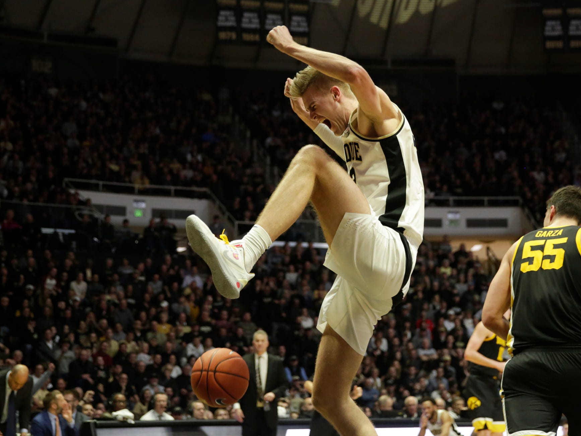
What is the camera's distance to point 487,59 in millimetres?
30981

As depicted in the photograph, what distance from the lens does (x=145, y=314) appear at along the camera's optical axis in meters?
15.8

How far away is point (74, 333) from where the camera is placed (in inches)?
586

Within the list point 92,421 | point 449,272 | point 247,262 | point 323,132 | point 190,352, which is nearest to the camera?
point 247,262

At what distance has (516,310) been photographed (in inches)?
180

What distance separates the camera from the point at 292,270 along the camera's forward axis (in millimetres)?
19408

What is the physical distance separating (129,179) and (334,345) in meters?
19.0

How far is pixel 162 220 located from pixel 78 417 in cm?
966

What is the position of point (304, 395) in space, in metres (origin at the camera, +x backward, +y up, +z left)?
(-14.05, -3.28, -0.26)

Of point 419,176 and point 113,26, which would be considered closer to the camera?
point 419,176

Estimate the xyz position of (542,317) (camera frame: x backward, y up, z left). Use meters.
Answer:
(-4.42, -0.58, -1.47)

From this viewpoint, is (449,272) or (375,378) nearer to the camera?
(375,378)

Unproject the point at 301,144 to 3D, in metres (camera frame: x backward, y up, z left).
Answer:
(-27.01, 2.61, -0.39)

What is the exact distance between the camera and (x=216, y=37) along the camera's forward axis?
2414cm

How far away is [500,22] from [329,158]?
27316 mm

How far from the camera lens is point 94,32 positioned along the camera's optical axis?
27887mm

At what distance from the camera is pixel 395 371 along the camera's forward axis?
1584cm

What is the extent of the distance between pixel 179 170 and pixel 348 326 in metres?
19.5

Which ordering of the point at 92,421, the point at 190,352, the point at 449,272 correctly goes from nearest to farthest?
the point at 92,421 < the point at 190,352 < the point at 449,272

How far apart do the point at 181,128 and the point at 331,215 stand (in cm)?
2211

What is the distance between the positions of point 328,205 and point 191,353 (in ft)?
36.9

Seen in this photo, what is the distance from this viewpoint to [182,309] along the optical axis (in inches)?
658

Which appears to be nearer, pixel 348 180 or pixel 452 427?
pixel 348 180
